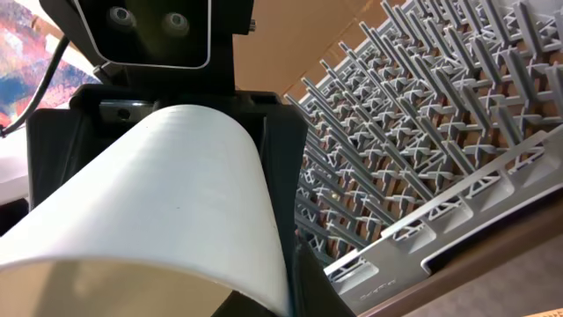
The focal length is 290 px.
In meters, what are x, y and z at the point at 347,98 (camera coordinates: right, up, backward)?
(0.137, 0.117, -0.566)

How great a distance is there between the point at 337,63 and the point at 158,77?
24.53 inches

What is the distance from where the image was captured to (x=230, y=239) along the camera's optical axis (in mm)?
62

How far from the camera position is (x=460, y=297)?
288 millimetres

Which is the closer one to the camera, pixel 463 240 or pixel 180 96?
pixel 180 96

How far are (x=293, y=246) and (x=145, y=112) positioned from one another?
0.098 m

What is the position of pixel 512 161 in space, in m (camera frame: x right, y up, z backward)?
(0.201, -0.004, -0.243)

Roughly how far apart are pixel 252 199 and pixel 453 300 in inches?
12.26

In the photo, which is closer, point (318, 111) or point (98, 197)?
point (98, 197)

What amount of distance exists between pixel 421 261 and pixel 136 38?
1.062 ft

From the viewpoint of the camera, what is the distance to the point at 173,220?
6.0 cm

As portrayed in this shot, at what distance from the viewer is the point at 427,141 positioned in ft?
1.320

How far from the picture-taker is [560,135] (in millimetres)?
223

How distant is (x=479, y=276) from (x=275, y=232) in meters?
0.301

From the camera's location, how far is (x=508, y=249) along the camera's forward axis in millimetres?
277

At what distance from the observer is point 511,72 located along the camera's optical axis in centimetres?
30.6

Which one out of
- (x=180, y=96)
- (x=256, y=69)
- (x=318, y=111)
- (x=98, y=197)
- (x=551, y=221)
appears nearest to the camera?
(x=98, y=197)

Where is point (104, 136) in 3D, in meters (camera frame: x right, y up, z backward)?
(-0.083, 0.010, -0.135)

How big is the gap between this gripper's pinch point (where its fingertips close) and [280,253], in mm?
19

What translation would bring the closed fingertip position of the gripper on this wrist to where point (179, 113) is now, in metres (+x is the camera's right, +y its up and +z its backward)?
(-0.037, 0.051, -0.012)

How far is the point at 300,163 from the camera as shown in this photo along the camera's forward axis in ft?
0.403

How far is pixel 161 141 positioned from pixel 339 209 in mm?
381

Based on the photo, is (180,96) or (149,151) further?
(180,96)

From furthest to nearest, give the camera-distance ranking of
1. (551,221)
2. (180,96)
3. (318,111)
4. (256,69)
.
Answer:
(256,69) → (318,111) → (551,221) → (180,96)

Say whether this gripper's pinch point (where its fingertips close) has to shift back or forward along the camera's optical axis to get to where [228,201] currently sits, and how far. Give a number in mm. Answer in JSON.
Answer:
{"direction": "back", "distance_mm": 22}

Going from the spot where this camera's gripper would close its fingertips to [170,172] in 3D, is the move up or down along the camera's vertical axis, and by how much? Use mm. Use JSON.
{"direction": "up", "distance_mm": 31}

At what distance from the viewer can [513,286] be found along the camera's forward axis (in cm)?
26.4
